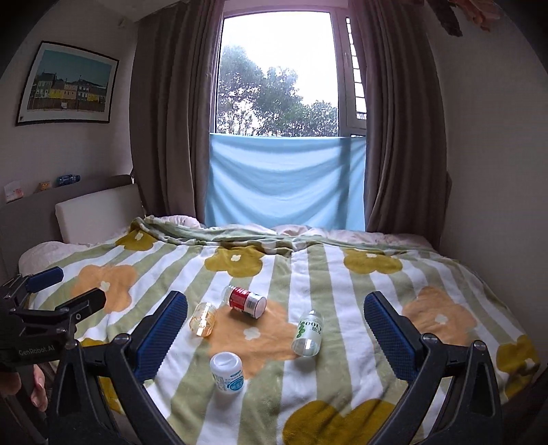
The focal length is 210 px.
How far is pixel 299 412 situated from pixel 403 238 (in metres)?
1.102

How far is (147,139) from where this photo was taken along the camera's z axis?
44.20 inches

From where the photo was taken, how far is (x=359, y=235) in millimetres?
1107

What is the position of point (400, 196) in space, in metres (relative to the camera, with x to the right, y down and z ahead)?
(0.772, -0.224, 1.103)

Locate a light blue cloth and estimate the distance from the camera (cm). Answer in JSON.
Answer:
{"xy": [286, 181], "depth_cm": 133.8}

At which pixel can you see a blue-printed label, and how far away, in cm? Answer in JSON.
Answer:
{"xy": [227, 374], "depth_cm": 30.8}

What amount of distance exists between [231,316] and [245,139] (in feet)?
3.666

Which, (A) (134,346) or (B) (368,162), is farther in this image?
(B) (368,162)

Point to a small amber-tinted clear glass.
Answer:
(203, 319)

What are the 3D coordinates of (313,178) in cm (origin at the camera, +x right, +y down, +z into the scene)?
(26.0, -36.0, 131.6)

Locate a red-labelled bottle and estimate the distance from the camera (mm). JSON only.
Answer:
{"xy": [247, 302], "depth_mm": 553}

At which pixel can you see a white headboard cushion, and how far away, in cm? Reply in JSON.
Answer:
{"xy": [97, 213], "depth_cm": 84.8}

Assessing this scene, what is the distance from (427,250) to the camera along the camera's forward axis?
90.1 centimetres

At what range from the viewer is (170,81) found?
957mm

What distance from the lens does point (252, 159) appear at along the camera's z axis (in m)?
1.313

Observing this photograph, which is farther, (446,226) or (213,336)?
(446,226)

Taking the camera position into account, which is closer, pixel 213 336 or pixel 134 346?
pixel 134 346

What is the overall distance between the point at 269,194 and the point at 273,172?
155 mm

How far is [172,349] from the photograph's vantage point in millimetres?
407

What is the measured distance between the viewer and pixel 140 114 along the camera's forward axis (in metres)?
1.057

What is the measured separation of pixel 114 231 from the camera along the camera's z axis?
0.965m

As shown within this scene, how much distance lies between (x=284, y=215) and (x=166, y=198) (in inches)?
31.12
